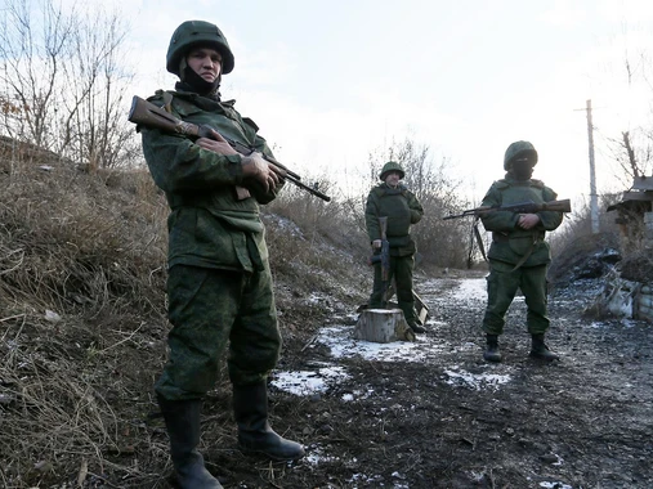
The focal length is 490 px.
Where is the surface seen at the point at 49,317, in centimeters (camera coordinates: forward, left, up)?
(354, 197, -52)

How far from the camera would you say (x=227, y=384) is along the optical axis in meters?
3.53

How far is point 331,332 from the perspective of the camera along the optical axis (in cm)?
598

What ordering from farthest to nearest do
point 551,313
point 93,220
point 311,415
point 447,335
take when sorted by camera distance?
1. point 551,313
2. point 447,335
3. point 93,220
4. point 311,415

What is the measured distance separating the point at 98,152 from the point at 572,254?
12949 millimetres

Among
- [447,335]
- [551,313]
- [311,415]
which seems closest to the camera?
[311,415]

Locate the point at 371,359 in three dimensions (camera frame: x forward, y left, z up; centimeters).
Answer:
(457, -43, -109)

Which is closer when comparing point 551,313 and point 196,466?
point 196,466

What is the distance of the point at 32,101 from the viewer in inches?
289

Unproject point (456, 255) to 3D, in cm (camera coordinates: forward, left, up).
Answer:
(2603, -704, -59)

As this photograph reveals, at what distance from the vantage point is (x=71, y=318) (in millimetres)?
3637

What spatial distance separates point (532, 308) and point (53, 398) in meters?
3.96

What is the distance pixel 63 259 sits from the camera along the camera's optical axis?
416cm

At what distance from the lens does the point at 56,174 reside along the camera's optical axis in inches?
226

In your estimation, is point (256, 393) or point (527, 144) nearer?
point (256, 393)

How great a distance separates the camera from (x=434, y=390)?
3596 millimetres

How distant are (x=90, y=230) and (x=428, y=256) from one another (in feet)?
69.5

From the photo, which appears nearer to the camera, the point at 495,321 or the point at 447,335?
the point at 495,321

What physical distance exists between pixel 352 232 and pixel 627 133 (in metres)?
10.8

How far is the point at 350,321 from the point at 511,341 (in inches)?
90.2

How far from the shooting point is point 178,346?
2187 millimetres

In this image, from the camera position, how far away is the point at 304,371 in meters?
4.07

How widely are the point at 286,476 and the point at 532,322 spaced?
3.17m
